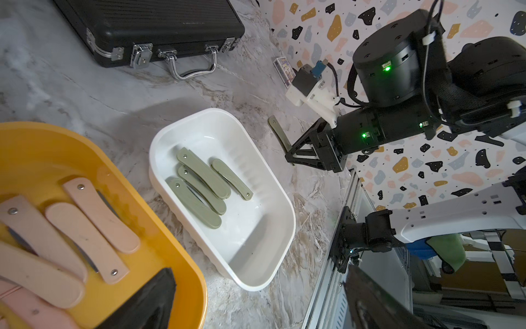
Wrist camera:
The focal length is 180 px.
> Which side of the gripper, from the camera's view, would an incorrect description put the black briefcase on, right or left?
Right
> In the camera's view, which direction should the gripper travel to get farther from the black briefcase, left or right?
Right
